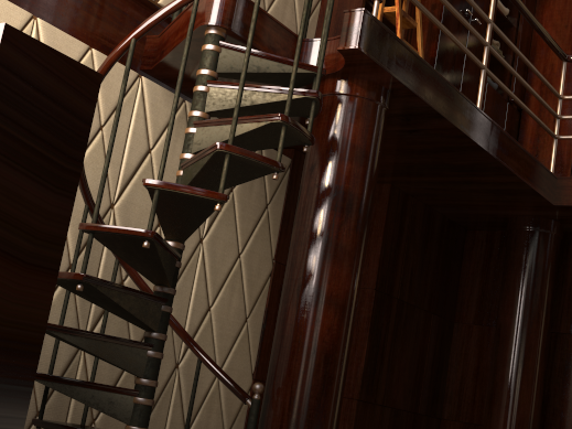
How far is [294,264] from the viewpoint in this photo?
3884 millimetres

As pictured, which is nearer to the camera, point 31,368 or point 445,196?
point 31,368

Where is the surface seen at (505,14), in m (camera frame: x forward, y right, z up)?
(6.49, 1.46, 1.33)

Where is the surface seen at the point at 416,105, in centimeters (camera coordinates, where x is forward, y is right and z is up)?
(416, 55, 47)

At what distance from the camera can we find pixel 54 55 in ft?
7.33

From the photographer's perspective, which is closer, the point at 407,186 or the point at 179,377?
the point at 179,377

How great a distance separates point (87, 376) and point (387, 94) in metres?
1.69

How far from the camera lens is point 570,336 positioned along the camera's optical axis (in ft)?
19.1

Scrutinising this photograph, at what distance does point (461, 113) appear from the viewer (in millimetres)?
4403

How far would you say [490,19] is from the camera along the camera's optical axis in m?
4.75

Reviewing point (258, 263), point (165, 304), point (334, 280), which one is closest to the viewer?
point (165, 304)

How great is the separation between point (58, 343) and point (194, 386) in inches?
22.2

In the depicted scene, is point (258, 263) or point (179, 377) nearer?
point (179, 377)

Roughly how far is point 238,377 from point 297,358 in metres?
1.13

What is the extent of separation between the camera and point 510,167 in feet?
16.0

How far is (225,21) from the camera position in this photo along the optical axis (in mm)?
3689

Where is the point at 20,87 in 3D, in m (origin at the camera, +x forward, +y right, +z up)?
(2.16, -0.59, 0.28)

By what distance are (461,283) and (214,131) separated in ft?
10.3

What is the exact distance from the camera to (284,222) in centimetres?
510

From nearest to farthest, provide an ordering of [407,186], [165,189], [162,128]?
1. [165,189]
2. [162,128]
3. [407,186]

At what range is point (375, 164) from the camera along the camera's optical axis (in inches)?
157

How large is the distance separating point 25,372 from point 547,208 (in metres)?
3.90

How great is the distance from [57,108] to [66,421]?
2.02 meters
